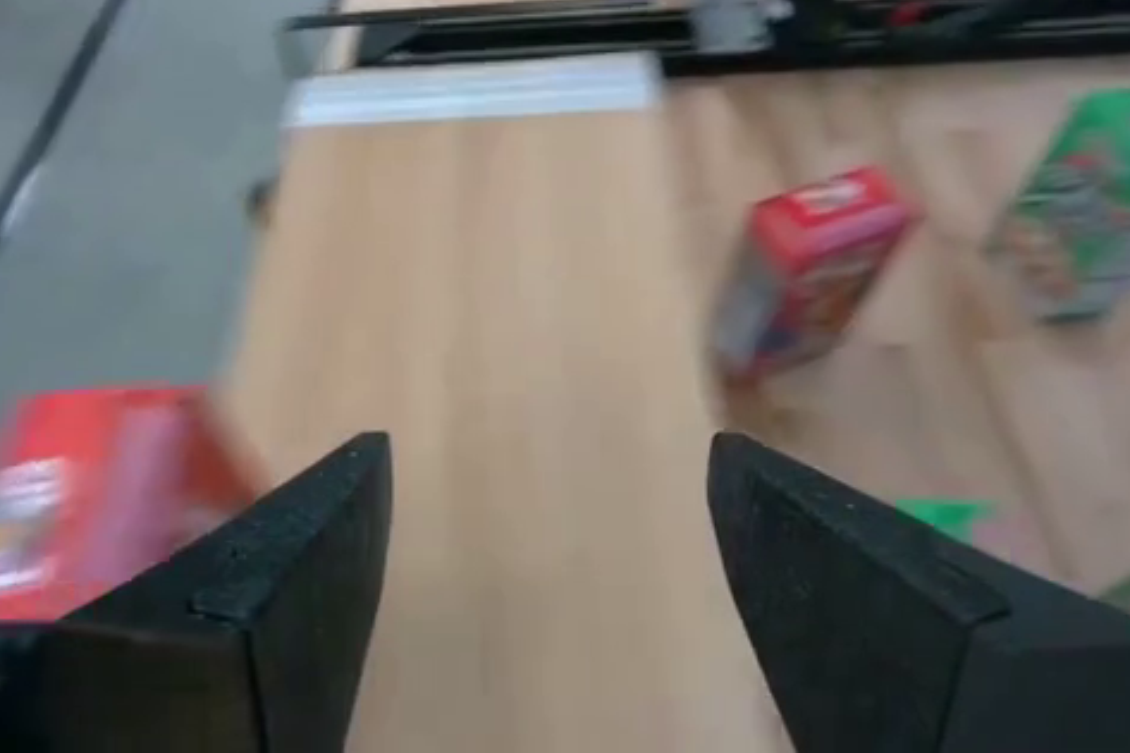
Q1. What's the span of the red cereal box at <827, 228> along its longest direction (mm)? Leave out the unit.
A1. 135

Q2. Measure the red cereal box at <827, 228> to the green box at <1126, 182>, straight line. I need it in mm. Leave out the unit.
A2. 176

